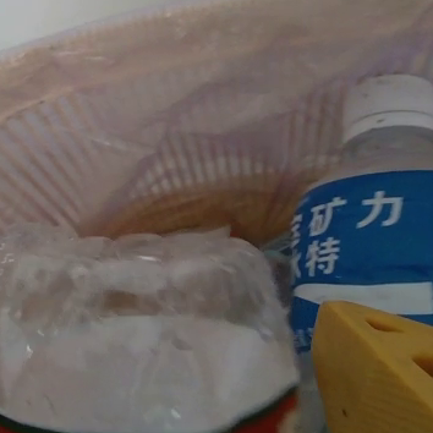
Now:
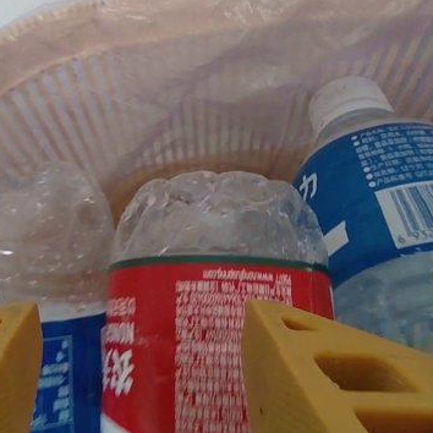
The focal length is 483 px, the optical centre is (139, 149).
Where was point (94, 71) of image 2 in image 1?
[64, 113]
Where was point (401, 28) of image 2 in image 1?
[400, 47]
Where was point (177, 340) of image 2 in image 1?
moved
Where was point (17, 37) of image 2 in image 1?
out of view
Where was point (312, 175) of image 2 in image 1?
moved
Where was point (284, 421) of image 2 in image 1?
on the gripper
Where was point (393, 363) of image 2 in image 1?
on the gripper
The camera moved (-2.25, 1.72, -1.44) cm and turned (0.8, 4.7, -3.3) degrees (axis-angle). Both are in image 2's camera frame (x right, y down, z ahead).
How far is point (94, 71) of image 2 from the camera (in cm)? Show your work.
Same point in image 1: (64, 113)
Lens distortion: small
Without the rotation = (64, 113) rotated by (-0.8, -4.7, 3.3) degrees = (25, 114)
Shift in x = 25 − 94 = -69 px
Pixels from centre = 25 − 139 = -114 px
Depth = (focal length × move right − pixels from centre × move ahead) / shift = (483 × (-2.25) − (-114) × (-1.44)) / (-69) = (-1086.75 − 164.16) / (-69) = -1250.91 / (-69) = 18.1 cm
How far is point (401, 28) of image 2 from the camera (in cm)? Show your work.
Same point in image 1: (400, 47)
Lens distortion: small
Without the rotation = (400, 47) rotated by (-0.8, -4.7, 3.3) degrees = (355, 71)
Shift in x = 355 − 401 = -46 px
Pixels from centre = 355 − 139 = 216 px
Depth = (focal length × move right − pixels from centre × move ahead) / shift = (483 × (-2.25) − 216 × (-1.44)) / (-46) = (-1086.75 − (-311.04)) / (-46) = -775.71 / (-46) = 16.9 cm
